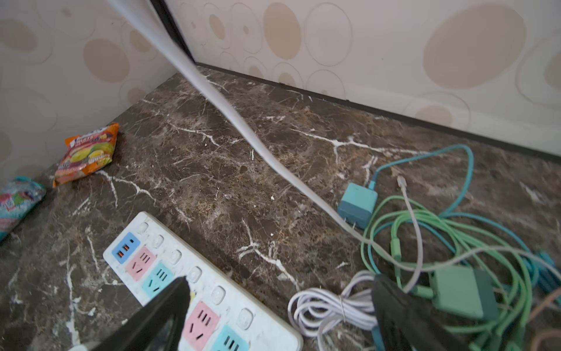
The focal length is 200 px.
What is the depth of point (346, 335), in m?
0.21
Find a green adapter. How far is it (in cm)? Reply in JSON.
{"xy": [458, 291], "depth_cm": 19.4}
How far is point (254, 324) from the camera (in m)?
0.21
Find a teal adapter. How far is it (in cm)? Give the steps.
Location: (357, 205)
Edge pixels: (349, 223), (364, 187)
Size in pixels = sqrt((364 - 349)**2 + (223 - 187)**2) = 39 px
Physical size ~ 5.1 cm
Distance from the camera = focal length * physical size / size in pixels = 200 * 5.1 / 39 = 26.2 cm
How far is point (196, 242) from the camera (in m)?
0.31
